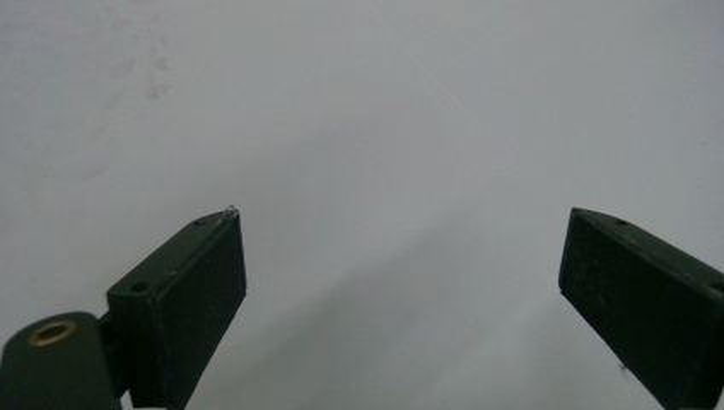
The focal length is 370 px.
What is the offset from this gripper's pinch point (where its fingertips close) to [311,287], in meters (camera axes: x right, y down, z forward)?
(-0.029, 0.024, 0.028)

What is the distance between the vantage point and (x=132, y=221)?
0.511 ft

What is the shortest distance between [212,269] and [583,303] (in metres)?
0.088

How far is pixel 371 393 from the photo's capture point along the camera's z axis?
122 mm

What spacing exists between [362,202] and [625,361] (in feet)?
0.348

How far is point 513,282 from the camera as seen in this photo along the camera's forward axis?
0.468 feet

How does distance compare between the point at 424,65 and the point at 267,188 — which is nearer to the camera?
the point at 267,188

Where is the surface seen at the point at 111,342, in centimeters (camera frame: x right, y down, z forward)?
(-4.2, 2.3, 6.2)

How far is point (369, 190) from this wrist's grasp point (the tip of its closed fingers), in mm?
54

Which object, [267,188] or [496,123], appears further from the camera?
[496,123]

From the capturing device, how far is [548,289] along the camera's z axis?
0.141 metres

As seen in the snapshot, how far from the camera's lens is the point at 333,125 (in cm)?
18.5

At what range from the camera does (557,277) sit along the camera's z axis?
0.144 meters

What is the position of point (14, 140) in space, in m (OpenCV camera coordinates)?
(-0.168, -0.031, 0.177)

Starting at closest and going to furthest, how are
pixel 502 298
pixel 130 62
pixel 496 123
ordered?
pixel 502 298
pixel 496 123
pixel 130 62

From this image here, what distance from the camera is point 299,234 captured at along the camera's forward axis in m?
0.153

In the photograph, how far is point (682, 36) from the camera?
22.6cm

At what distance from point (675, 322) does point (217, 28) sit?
0.829 ft

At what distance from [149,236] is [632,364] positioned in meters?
0.164

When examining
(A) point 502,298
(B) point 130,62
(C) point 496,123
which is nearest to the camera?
(A) point 502,298

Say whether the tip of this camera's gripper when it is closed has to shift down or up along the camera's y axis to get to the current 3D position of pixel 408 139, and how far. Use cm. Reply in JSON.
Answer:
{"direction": "up", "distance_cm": 4.0}

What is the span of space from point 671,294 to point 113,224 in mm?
183

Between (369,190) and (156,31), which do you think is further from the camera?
(156,31)

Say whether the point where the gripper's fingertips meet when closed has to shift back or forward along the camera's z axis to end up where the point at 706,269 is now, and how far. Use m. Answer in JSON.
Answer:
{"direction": "back", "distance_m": 0.047}

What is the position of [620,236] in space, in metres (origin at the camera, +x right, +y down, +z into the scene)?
(0.055, 0.007, 0.078)

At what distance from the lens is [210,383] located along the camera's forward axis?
0.124m

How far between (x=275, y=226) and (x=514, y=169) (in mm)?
111
